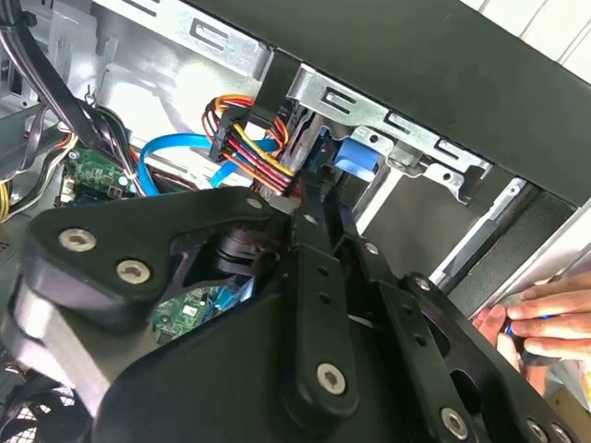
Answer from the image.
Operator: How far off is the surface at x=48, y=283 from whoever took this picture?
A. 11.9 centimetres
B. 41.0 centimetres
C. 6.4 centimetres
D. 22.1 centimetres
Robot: C
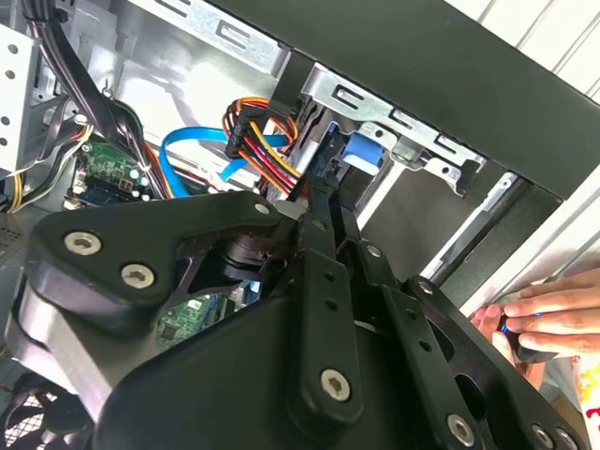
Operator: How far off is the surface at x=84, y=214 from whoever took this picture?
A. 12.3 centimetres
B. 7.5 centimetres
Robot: B
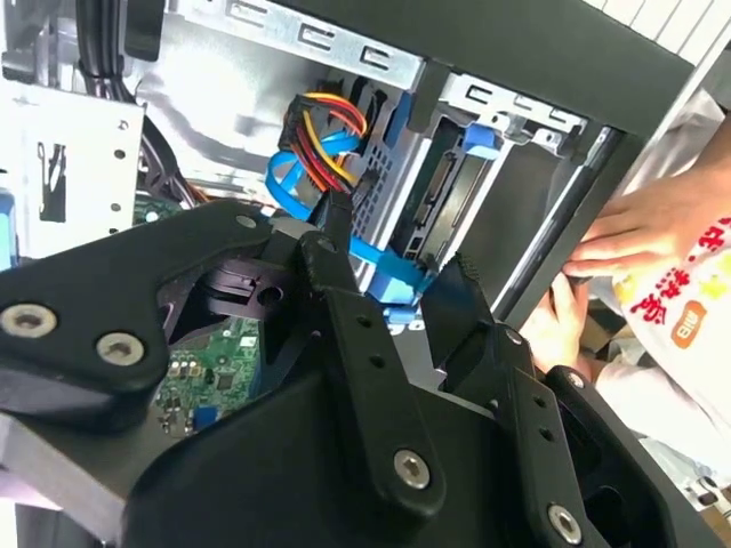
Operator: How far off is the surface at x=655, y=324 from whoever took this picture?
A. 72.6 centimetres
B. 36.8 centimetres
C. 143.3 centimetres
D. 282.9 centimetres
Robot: A
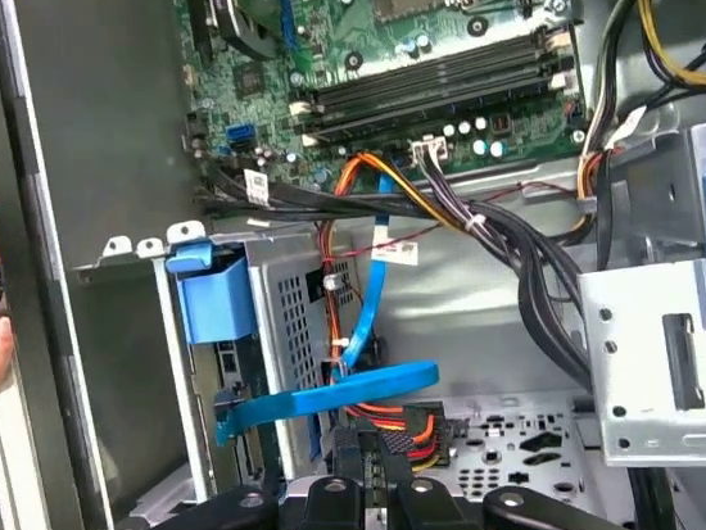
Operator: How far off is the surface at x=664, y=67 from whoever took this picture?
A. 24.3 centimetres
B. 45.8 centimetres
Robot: A
